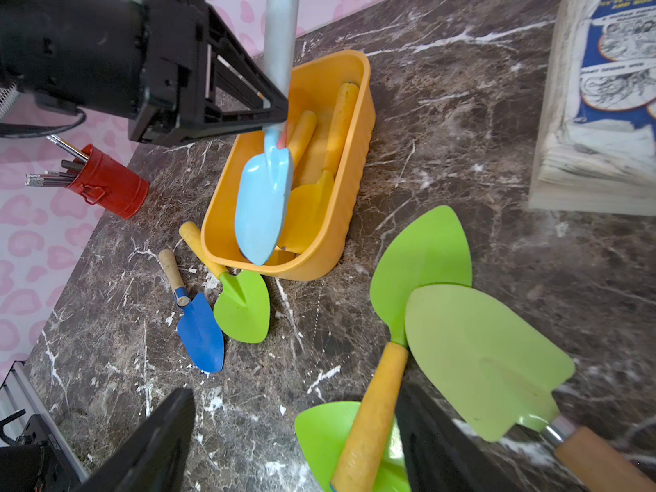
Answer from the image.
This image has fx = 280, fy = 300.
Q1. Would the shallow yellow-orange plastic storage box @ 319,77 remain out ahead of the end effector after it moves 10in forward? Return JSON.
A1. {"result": true}

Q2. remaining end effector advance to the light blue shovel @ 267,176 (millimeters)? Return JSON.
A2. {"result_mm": 173}

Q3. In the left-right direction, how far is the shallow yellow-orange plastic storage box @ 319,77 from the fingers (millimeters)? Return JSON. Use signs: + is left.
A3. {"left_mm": -33}

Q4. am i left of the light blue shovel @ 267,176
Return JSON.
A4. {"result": false}

